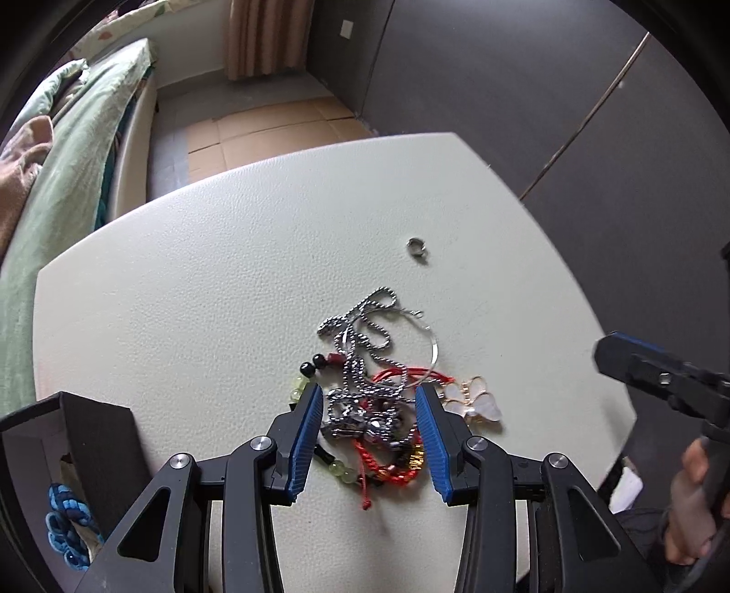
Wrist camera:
### is the white table at (182, 282) closer than 20 cm to the camera
Answer yes or no.
yes

### The pearly butterfly charm at (477, 404) — depth?
15 cm

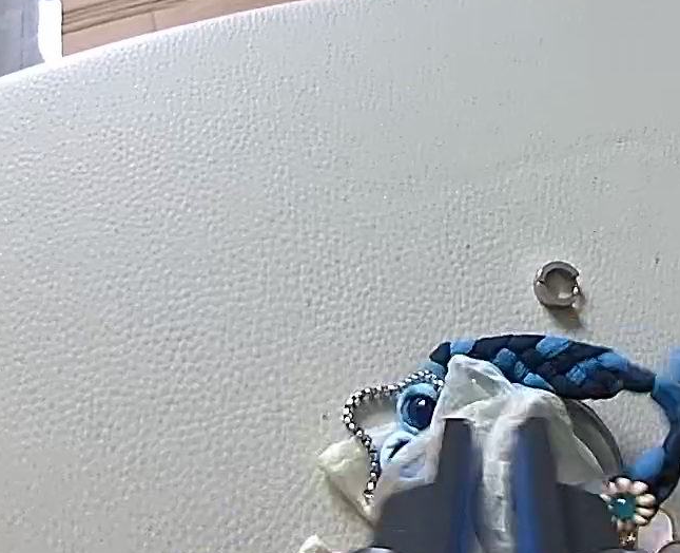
### is pixel (372, 3) closer than 40 cm to the camera
Answer yes or no.
yes

### Pixel (386, 1) — depth?
21 cm

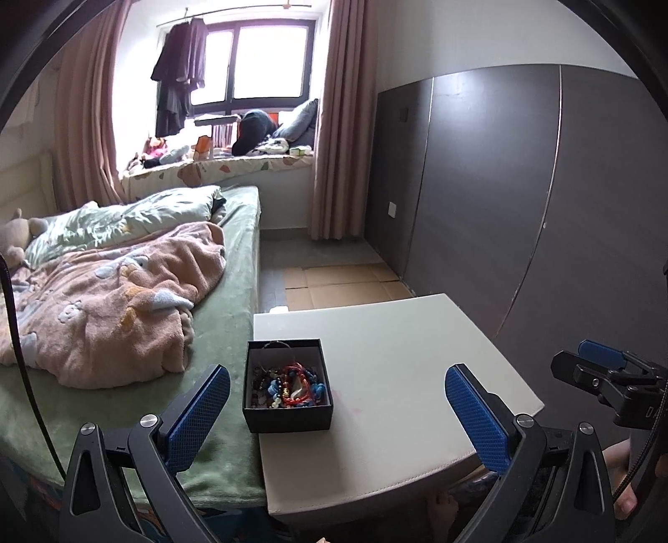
### is the bed at (125, 292) closer than 60 cm to the camera
Answer yes or no.
yes

### The white table at (397, 376) — depth?
38 cm

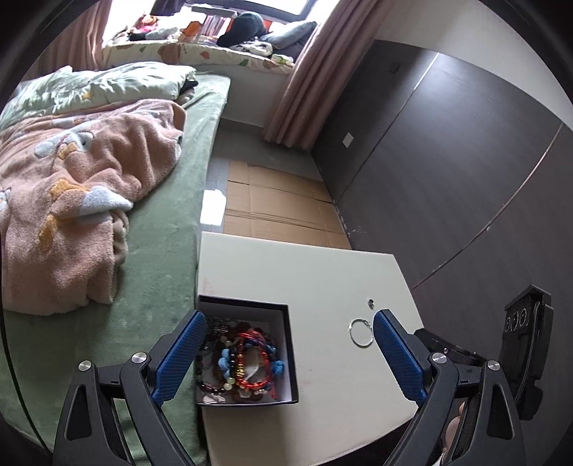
### is the black box at (274, 334) closer than 14 cm to the camera
Answer yes or no.
no

### The white table at (322, 272) — depth?
39 cm

